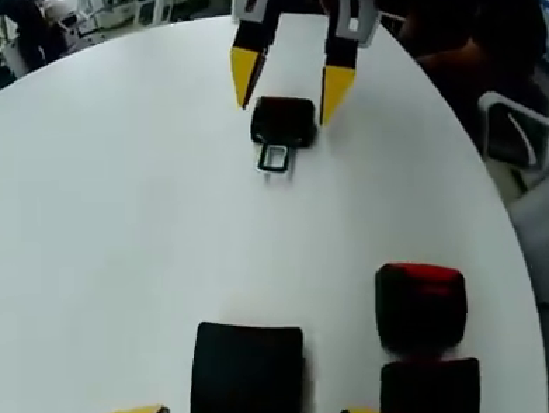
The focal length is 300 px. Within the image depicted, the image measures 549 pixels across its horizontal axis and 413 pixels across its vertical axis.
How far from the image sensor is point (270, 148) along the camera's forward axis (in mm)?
225

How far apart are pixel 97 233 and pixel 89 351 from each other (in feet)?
0.289

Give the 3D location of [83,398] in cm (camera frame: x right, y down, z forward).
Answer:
(-11.2, 10.7, 12.0)

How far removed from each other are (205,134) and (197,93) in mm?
81

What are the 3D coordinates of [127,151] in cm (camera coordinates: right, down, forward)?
(-13.3, -5.6, 24.8)

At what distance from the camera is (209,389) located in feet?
0.346

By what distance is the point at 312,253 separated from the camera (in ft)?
0.589

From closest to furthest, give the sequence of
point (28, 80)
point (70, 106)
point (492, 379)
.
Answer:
point (492, 379)
point (70, 106)
point (28, 80)

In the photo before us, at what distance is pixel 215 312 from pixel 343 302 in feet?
0.240

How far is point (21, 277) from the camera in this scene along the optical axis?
0.555ft

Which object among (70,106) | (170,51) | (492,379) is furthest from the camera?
(170,51)

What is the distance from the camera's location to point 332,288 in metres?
0.165

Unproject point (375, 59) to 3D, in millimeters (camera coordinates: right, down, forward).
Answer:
(142, -212, 369)

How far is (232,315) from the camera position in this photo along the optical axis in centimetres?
15.6

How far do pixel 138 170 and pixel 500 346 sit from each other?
303 millimetres

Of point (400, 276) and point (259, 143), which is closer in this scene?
point (400, 276)

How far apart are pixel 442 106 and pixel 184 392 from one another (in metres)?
0.375

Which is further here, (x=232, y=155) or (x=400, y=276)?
(x=232, y=155)

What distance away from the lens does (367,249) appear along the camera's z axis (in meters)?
0.182

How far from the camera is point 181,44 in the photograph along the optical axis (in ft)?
1.382

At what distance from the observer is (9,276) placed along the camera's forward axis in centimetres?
17.0

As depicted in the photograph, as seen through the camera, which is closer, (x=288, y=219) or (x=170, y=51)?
(x=288, y=219)

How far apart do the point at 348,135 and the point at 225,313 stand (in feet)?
0.593
